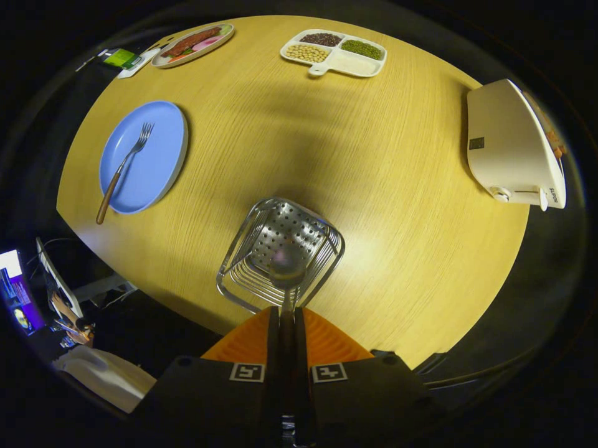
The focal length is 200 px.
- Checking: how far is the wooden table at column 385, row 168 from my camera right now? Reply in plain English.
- Approximately 22.4 cm.
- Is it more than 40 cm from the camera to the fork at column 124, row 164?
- No.
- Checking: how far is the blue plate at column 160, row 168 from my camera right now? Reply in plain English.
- Roughly 23.5 cm from the viewpoint.
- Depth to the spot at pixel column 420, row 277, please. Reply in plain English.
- Estimated at 23.2 cm.
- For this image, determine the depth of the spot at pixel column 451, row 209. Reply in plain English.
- I'd estimate 22.0 cm.
